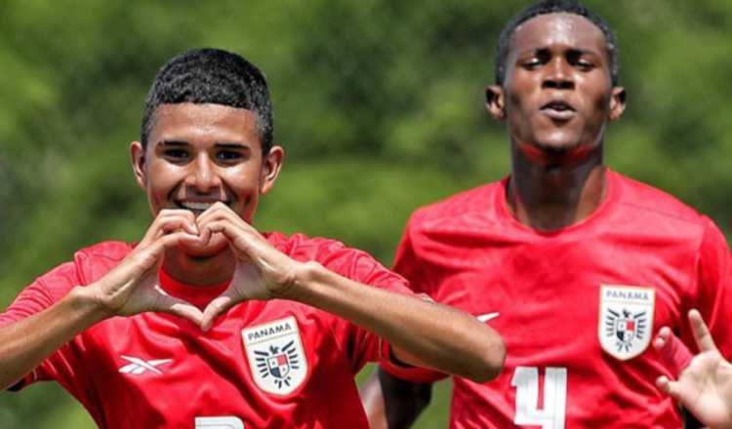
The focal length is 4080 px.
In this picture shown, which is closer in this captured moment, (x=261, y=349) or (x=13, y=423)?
(x=261, y=349)

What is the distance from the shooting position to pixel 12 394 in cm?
3036

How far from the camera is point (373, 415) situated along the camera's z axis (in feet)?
52.5

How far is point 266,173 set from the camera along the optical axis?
1310cm

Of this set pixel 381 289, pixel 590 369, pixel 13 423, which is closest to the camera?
pixel 381 289

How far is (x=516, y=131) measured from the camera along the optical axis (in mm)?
15867

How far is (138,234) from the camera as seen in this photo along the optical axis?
29687 mm

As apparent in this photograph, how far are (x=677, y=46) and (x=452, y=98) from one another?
1825 millimetres

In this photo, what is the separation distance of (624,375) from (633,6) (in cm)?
1786

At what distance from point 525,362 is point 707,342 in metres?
2.30

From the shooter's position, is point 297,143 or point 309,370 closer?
point 309,370

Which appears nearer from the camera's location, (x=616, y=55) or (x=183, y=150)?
(x=183, y=150)

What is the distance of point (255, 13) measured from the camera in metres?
32.3

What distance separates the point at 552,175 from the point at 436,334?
12.3ft

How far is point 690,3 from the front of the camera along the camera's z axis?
3256 cm

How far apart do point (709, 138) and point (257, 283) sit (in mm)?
19669

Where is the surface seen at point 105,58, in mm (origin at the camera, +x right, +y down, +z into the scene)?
(-2037, -1219, 31922)

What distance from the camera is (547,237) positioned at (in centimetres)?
1559

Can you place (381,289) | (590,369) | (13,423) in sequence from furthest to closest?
(13,423), (590,369), (381,289)

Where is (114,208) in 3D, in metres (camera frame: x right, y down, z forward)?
(-1.89, -0.05, 30.70)

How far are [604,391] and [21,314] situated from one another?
11.1 feet

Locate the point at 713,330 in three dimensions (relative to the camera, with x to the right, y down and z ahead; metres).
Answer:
(1.30, 0.43, 15.28)

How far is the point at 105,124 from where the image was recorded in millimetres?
31828
